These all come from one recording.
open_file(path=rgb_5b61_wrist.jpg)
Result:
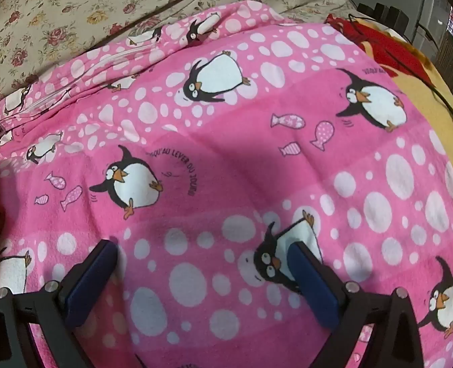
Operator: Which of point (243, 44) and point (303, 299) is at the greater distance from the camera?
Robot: point (243, 44)
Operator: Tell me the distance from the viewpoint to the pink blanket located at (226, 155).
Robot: 13.1 cm
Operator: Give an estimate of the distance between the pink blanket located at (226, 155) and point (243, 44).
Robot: 10.5 cm
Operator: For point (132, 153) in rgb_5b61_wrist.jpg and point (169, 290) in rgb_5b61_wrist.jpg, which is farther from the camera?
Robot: point (132, 153) in rgb_5b61_wrist.jpg
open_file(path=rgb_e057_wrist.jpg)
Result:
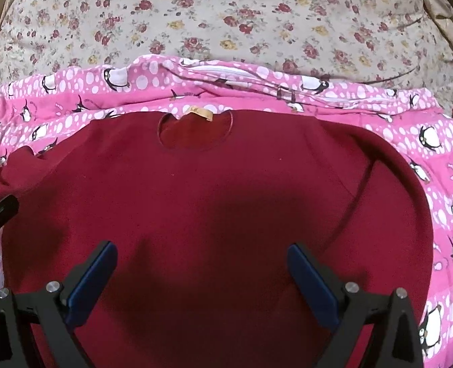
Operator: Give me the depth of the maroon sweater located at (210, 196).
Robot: 16.5 cm
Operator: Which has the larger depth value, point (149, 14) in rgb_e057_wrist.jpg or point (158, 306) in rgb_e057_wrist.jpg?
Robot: point (149, 14) in rgb_e057_wrist.jpg
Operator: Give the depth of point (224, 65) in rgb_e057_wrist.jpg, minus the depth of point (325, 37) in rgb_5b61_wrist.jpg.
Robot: 13.2 cm
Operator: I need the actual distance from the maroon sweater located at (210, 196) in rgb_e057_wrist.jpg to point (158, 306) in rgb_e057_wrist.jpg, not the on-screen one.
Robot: 9.3 cm
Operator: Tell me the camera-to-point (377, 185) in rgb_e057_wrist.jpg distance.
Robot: 14.8 cm
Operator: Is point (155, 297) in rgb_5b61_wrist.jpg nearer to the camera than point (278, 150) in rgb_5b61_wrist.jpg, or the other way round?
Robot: point (155, 297) in rgb_5b61_wrist.jpg
